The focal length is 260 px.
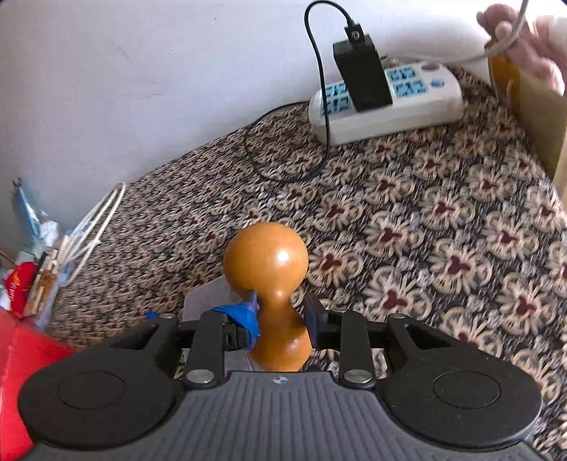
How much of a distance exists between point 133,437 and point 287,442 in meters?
0.029

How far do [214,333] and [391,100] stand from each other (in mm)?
249

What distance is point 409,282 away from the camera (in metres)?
0.162

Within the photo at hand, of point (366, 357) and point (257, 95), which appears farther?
point (257, 95)

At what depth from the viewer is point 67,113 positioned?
397 millimetres

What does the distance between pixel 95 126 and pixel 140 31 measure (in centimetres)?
24.2

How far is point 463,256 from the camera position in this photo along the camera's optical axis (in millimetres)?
152

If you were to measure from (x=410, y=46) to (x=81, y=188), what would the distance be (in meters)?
0.803

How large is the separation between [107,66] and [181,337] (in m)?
0.490

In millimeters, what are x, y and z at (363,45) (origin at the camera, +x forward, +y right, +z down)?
(184, 70, -160)

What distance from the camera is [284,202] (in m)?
0.260

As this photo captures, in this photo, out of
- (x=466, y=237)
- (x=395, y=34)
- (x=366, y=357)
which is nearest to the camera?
(x=366, y=357)

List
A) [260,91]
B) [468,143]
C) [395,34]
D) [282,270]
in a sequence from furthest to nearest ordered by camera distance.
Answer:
[260,91] > [395,34] > [468,143] > [282,270]

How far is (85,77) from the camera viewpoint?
1.102 ft

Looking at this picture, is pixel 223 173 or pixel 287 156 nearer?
pixel 287 156

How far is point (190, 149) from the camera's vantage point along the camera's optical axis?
1.549 feet

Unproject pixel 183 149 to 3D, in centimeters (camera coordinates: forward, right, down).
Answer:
(47.5, -19.1, -15.5)

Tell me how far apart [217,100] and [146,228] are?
0.233m

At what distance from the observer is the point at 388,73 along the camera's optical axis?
255 mm

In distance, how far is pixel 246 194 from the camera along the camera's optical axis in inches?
11.63

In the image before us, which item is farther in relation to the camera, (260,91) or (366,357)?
(260,91)

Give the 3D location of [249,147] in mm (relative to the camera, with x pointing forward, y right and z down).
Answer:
(360, -47, -116)

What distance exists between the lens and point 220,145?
1.336 feet
